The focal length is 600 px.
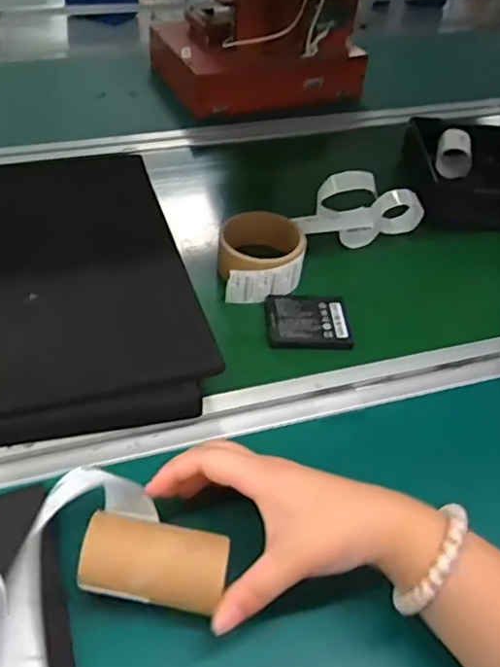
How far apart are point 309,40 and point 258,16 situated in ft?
0.260

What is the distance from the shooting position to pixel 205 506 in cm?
42.2

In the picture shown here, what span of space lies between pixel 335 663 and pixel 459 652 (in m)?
0.068

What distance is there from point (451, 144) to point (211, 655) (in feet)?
2.088

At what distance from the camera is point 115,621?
370 millimetres

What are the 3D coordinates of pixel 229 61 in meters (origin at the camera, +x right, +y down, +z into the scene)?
(-0.030, -0.397, 0.856)

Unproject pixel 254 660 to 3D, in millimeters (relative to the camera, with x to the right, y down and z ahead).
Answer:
(2, 186, 361)

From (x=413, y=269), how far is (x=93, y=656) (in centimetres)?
47.9

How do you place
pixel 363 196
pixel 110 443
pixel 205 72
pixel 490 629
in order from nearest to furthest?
pixel 490 629
pixel 110 443
pixel 363 196
pixel 205 72

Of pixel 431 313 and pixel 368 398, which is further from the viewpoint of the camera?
pixel 431 313

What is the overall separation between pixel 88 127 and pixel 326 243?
0.450 meters

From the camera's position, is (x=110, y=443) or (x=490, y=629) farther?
(x=110, y=443)

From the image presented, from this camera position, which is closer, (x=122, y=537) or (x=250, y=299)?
(x=122, y=537)

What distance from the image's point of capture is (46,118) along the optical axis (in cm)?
85.8

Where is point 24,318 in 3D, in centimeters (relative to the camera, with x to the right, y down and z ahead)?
(-18.3, -1.3, 47.9)

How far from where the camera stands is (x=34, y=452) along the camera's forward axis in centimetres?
44.3

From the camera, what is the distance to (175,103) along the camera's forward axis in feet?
2.879

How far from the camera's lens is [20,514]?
0.401 m

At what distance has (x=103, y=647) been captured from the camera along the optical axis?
35.9cm

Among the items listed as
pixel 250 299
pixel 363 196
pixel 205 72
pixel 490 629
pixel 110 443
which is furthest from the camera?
pixel 205 72

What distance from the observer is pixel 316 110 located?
3.154ft

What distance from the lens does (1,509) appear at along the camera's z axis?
40.7 centimetres

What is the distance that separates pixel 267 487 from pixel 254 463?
0.017 meters
